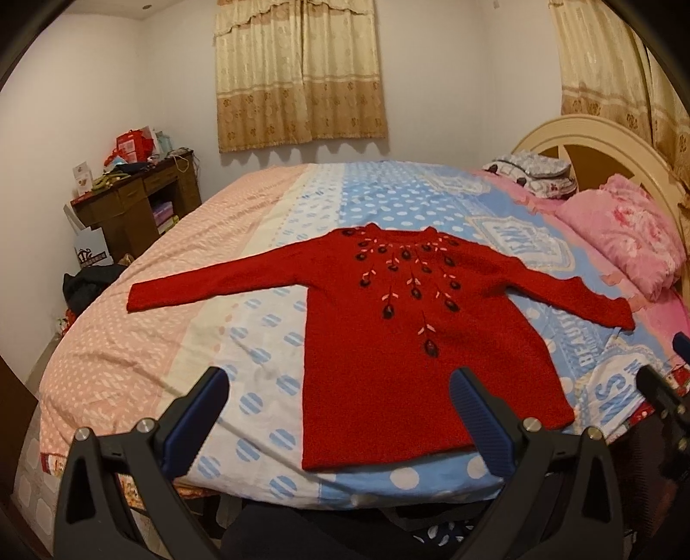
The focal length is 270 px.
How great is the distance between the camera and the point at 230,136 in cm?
196.8

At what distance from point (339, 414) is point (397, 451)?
0.078 m

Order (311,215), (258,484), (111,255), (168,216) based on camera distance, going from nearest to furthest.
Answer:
(258,484)
(311,215)
(111,255)
(168,216)

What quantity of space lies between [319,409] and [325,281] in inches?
9.33

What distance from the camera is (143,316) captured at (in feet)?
1.306

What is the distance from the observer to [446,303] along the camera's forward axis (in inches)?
15.27

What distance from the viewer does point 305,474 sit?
0.752 ft

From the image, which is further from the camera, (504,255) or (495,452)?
(504,255)

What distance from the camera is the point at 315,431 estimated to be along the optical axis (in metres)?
0.260

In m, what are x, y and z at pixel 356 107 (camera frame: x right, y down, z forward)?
(0.171, -1.592, 1.834)

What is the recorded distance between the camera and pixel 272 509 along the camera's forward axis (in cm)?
21.3

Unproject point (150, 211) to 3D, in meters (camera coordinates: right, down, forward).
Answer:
(-1.415, -0.627, 1.566)

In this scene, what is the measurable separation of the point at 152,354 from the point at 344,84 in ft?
7.687

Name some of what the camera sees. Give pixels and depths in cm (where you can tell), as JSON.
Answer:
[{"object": "cream headboard", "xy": [604, 142]}, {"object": "pink pillow", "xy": [625, 237]}, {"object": "bed", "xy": [129, 344], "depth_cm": 34.0}, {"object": "grey patterned pillow", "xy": [535, 172], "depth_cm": 101.0}, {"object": "cluttered brown desk", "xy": [133, 202], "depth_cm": 136.3}, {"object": "small red knitted sweater", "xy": [388, 340], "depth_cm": 34.8}]

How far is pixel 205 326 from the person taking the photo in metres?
0.386

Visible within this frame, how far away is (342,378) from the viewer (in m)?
0.309

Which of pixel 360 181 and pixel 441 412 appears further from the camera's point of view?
pixel 360 181

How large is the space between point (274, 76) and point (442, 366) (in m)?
2.458
